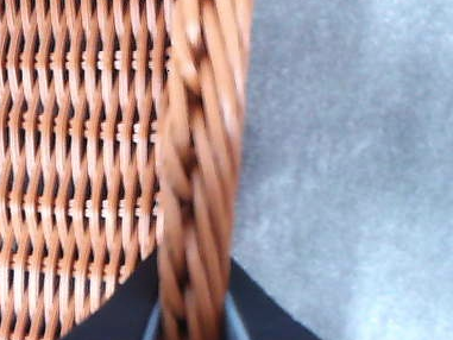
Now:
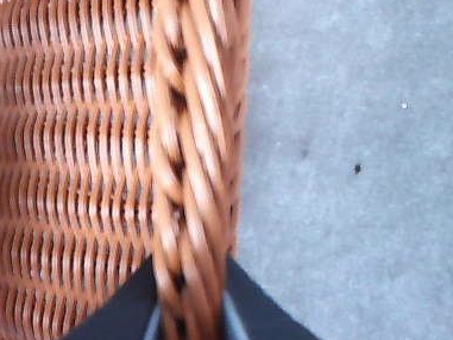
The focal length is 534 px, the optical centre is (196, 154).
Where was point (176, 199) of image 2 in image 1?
moved
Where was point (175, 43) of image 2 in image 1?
moved
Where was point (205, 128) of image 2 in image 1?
moved
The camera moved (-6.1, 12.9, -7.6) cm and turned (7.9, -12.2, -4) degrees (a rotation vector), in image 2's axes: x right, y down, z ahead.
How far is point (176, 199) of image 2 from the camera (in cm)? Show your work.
In image 1: it moved, so can't triangulate
Depth by eye ≈ 10.2 cm
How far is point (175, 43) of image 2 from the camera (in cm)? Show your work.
In image 1: it moved, so can't triangulate
Depth by eye ≈ 10.4 cm
